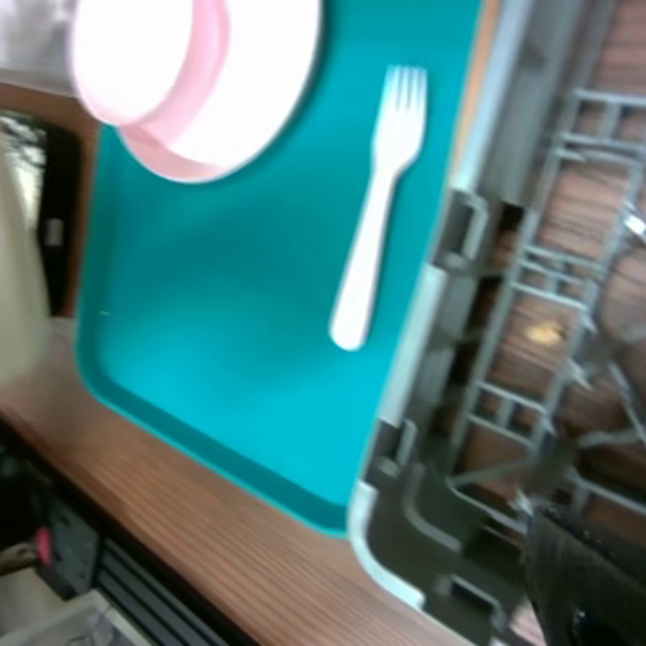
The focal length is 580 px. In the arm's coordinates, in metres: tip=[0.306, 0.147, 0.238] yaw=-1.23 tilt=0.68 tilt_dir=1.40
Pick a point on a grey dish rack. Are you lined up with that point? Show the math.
Grey dish rack: pixel (433, 528)
Going straight down, the gripper lands at: (531, 347)
Offset right in the picture ≈ -0.028 m
Offset up in the picture ≈ -0.082 m
Picture right, in the arm's axes = (cos(yaw), sin(yaw)) = (cos(-1.23), sin(-1.23)) = (0.334, -0.942)
Picture up, in the arm's axes = (-sin(yaw), cos(yaw)) = (0.942, 0.334)
Move = offset right × picture right + offset up × picture up = -0.028 × (0.334, -0.942) + (-0.082) × (0.942, 0.334) = (-0.087, -0.001) m
Target = tip + move = (0.306, 0.147) + (-0.087, -0.001) = (0.219, 0.146) m
Distance to move = √((-0.087)² + (-0.001)²) = 0.087 m
Lined up (within 0.02 m)? 0.087 ≥ 0.02, so no
